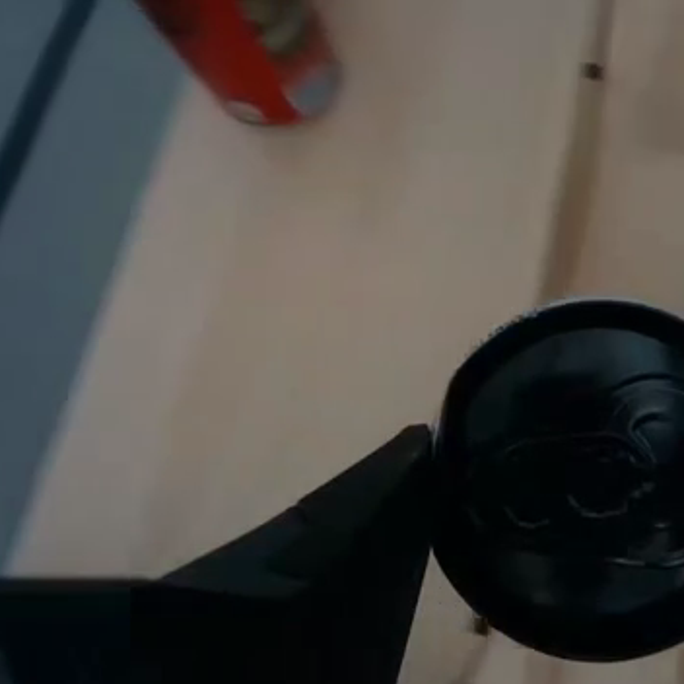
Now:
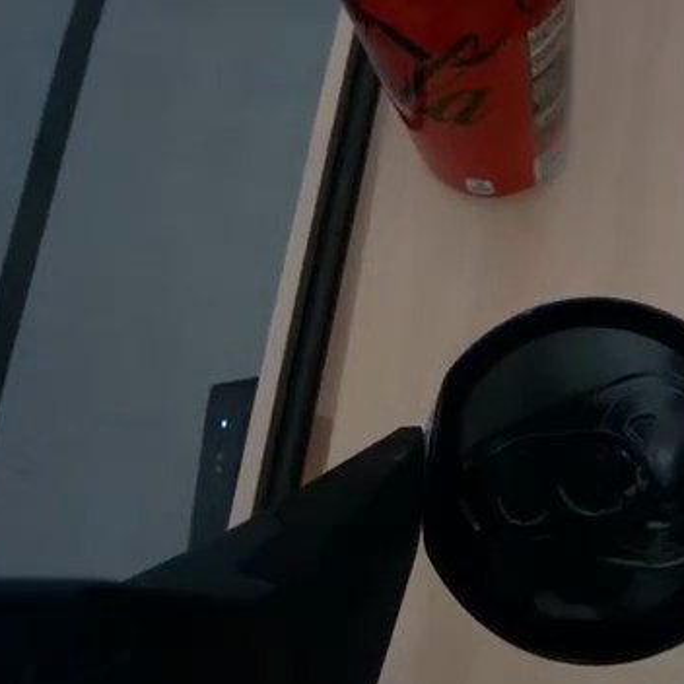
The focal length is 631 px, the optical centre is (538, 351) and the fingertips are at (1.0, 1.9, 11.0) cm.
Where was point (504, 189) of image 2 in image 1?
[271, 119]
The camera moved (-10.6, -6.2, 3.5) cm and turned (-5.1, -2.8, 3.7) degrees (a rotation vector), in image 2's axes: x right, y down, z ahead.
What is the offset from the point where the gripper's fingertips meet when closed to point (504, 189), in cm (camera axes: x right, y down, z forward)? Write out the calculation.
Match in image 1: (271, 119)
Lens distortion: small
Corrected for the turn = (271, 119) rotated by (5.1, 2.8, -3.7) degrees = (281, 76)
Shift in x = 281 − 504 = -223 px
Pixels from centre = 281 − 538 = -257 px
Depth = (focal length × move right − pixels from centre × move ahead) ÷ shift = (631 × (-10.6) − (-257) × 3.5) ÷ (-223) = (-6688.6 − (-899.5)) ÷ (-223) = -5789.1 ÷ (-223) = 26.0 cm
Right of the camera = (x − centre x) × depth ÷ focal length = (504 − 538) × 26.0 ÷ 631 = -1.4 cm
Down from the camera = (y − centre y) × depth ÷ focal length = (189 − 351) × 26.0 ÷ 631 = -6.7 cm
Offset = (right, down, depth) − fingertips = (-1.4, -6.7, 26.0) − (1.0, 1.9, 11.0) = (-2.4, -8.6, 15.0) cm
If I closed now, would that point be between the fingertips? no
